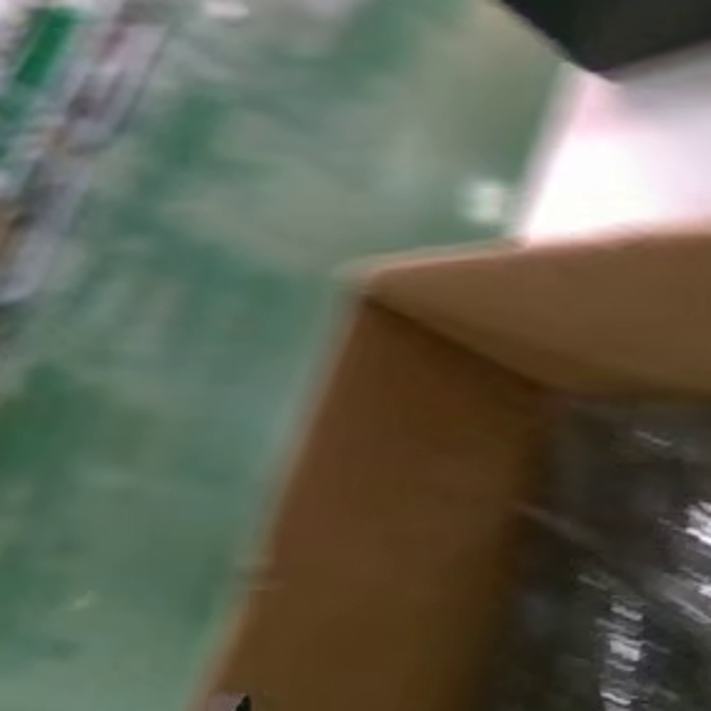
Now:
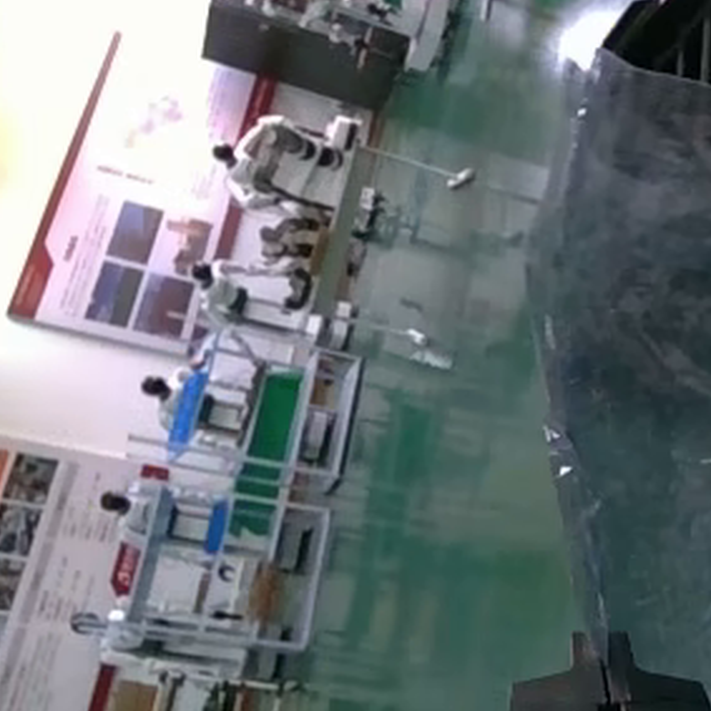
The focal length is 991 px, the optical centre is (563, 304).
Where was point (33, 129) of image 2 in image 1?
out of view
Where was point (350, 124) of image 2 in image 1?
out of view
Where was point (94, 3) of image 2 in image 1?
out of view
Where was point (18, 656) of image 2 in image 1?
out of view
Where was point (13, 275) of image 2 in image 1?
out of view
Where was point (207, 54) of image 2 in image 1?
out of view
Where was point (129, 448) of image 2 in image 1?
out of view
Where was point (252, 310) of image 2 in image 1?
out of view
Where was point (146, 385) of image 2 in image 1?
out of view
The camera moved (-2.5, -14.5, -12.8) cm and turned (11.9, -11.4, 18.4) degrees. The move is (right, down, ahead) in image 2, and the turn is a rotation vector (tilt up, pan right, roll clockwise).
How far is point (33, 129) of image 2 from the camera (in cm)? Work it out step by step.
Same point in image 1: out of view, so can't triangulate
Depth ≈ 800.0 cm
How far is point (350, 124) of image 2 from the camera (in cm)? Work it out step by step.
Same point in image 1: out of view, so can't triangulate
Depth ≈ 485.7 cm
